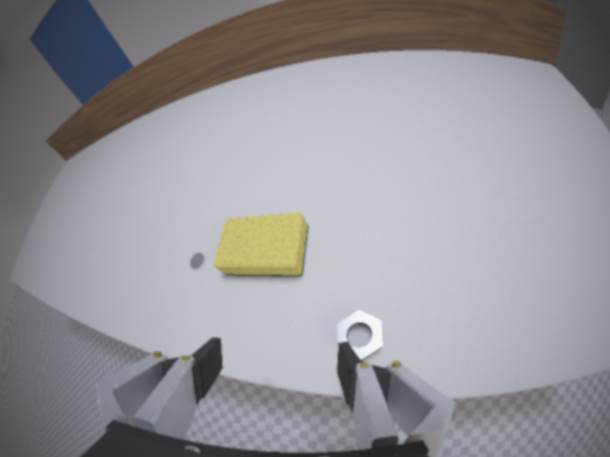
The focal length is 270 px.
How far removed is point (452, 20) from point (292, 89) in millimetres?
402

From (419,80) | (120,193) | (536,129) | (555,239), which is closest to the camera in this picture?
(555,239)

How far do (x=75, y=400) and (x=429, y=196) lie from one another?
6.929 feet

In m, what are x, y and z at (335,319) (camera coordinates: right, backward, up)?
(0.029, -0.249, -0.089)

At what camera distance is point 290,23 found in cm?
48.1

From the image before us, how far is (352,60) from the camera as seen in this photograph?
518 millimetres

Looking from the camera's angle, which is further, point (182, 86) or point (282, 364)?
point (182, 86)

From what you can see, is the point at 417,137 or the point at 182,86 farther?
the point at 182,86

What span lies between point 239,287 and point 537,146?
46.9 cm

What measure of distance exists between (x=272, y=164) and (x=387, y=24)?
1.411 feet

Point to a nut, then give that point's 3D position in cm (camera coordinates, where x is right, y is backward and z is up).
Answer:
(362, 319), at (5.1, -22.3, -8.0)

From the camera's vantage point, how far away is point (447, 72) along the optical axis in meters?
0.418

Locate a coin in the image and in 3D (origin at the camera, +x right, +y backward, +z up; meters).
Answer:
[197, 260], at (-0.143, -0.334, -0.042)

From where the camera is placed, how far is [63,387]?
1.060 meters

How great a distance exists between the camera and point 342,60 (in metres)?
0.529

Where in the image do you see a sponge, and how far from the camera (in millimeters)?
(263, 246), 281 millimeters

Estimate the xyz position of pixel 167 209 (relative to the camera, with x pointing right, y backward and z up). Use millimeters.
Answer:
(-235, -415, 35)

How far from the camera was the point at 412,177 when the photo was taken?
0.310 meters

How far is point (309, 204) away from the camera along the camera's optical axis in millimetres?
331

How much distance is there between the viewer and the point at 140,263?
1.214 feet
